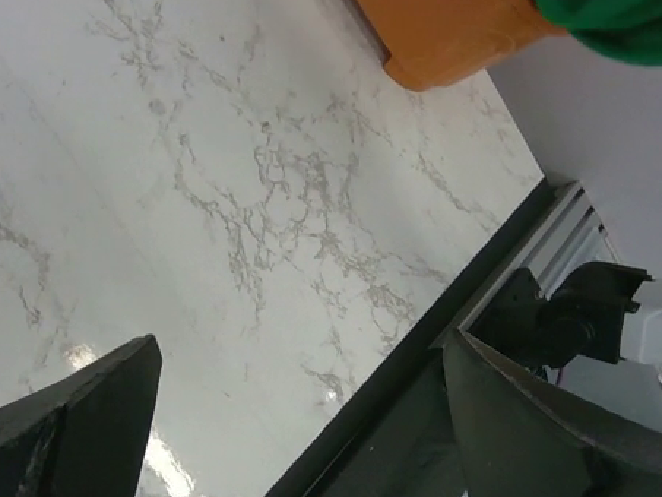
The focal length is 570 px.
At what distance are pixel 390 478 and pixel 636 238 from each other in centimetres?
52.0

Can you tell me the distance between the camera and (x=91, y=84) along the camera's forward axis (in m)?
0.407

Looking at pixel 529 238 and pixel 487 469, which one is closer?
pixel 487 469

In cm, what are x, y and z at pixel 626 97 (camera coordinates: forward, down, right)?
(70.9, -18.1, 35.4)

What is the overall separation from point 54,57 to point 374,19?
31.0cm

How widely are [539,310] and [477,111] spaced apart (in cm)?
27.3

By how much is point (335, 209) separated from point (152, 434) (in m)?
0.250

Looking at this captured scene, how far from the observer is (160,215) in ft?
1.358

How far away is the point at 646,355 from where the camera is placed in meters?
0.466

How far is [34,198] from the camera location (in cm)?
36.3

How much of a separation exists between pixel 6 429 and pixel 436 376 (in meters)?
0.494

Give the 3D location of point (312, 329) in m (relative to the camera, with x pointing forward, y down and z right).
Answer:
(0.472, 0.067, -0.016)

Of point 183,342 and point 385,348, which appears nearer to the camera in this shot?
point 183,342

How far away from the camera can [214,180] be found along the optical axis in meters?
0.450

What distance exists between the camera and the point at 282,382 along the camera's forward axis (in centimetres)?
44.3

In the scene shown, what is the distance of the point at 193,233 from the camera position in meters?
0.428

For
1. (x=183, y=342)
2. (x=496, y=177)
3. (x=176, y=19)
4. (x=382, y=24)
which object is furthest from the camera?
(x=496, y=177)

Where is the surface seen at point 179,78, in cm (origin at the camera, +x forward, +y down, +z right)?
(45.3, -13.4, -12.1)

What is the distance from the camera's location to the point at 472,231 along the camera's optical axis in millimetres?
634

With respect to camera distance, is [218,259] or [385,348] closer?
[218,259]

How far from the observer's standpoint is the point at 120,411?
11.4cm

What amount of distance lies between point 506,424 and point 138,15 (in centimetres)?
44.1

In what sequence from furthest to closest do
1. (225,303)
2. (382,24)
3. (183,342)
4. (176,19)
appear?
(382,24)
(176,19)
(225,303)
(183,342)
